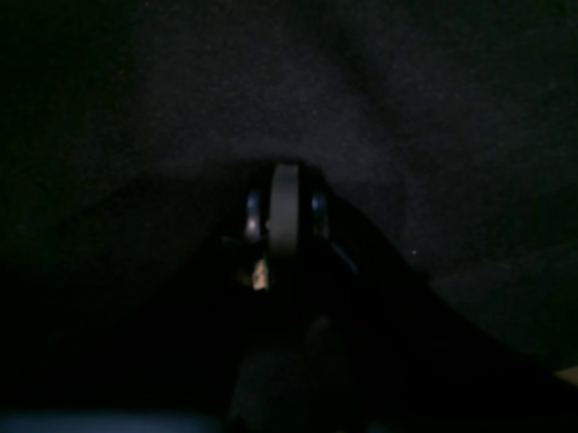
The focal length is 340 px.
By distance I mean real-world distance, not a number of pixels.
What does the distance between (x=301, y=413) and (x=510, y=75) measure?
0.427 feet

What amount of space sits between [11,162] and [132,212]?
0.041 meters

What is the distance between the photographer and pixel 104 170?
10.8 centimetres

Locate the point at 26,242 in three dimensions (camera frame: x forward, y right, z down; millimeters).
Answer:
(116, -90, 9)

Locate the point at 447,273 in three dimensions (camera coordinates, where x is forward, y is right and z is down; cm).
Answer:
(11.2, 5.3, 1.9)

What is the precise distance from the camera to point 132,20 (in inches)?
3.76

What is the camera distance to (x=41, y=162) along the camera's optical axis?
0.108m

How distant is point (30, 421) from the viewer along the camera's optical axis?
0.123 feet

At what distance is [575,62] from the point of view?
0.305 feet

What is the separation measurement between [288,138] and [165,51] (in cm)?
4.3

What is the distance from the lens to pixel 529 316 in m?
0.115

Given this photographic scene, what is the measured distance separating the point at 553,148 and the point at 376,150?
0.175 feet

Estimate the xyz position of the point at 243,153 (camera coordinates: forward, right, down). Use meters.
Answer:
(0.104, -0.014, -0.020)

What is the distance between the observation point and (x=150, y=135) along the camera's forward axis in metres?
0.104

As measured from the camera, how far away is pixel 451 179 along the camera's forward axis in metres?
0.104

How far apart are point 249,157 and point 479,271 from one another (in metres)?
0.084

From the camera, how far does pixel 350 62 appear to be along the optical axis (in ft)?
0.315

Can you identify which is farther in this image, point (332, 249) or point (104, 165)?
point (104, 165)

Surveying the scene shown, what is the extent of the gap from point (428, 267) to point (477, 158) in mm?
38
